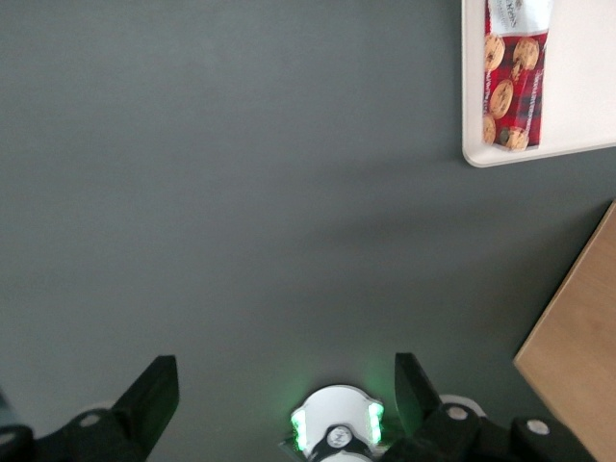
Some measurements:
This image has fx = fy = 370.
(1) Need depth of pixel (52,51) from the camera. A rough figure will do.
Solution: ~51 cm.
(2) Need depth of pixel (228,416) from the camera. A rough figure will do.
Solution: ~78 cm.
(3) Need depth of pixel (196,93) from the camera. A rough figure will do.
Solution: ~54 cm.
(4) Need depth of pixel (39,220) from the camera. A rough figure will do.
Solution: ~61 cm.
